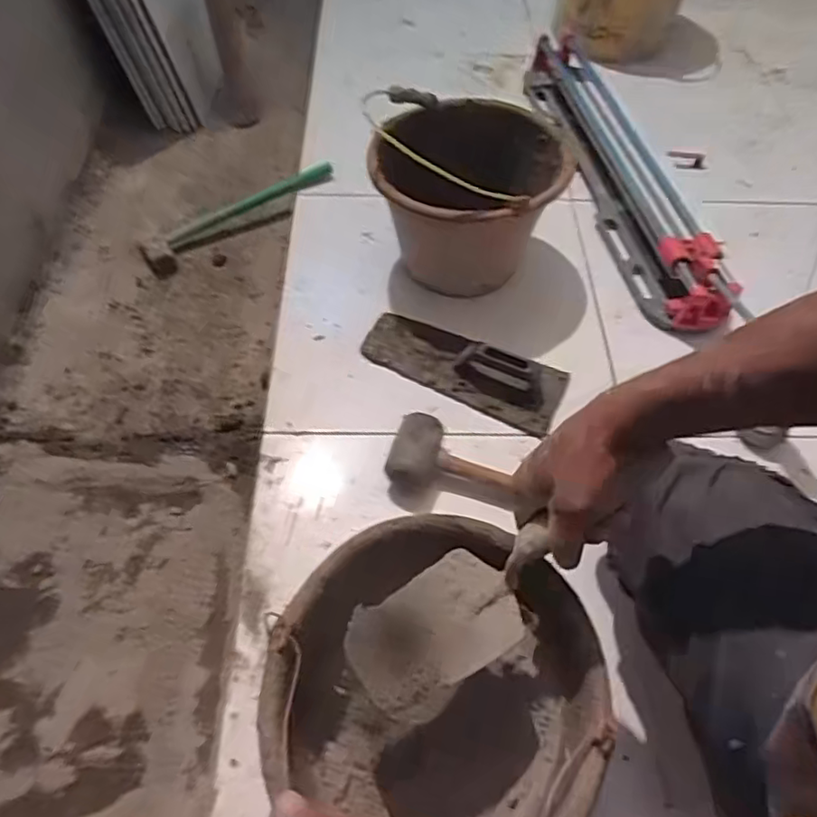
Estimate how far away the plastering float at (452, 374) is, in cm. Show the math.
Opposite edges: (366, 335), (558, 408)
Actual span parallel to the image plane ≈ 29.1 cm
Span in pixels = √((558 - 366)² + (408 - 335)²) = 205 px
Focal length ≈ 610 px
Distance from the camera = focal length × actual span / span in pixels = 610 × 29.1 / 205 = 86.6 cm
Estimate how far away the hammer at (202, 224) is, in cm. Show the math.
Opposite edges: (146, 262), (332, 175)
Actual span parallel to the image plane ≈ 36.4 cm
Span in pixels = √((332 - 146)² + (262 - 175)²) = 205 px
Distance from the camera = focal length × actual span / span in pixels = 610 × 36.4 / 205 = 108.3 cm
